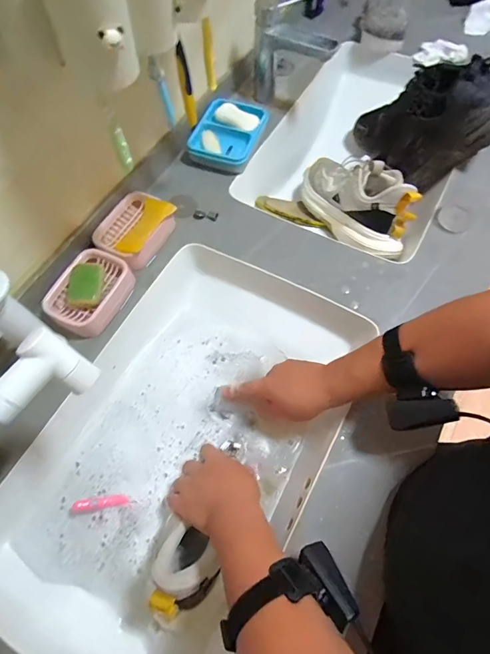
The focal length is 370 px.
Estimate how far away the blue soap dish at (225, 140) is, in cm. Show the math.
Opposite edges: (242, 101), (209, 168)
Real size ≈ 14.1 cm
Size in pixels = √((242 - 209)² + (168 - 101)²) = 75 px
Depth = focal length · real size / size in pixels = 370 · 14.1 / 75 = 69.6 cm
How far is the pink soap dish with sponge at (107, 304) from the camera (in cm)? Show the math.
Opposite edges: (117, 257), (61, 328)
Real size ≈ 13.7 cm
Size in pixels = √((117 - 61)² + (328 - 257)²) = 90 px
Depth = focal length · real size / size in pixels = 370 · 13.7 / 90 = 56.3 cm
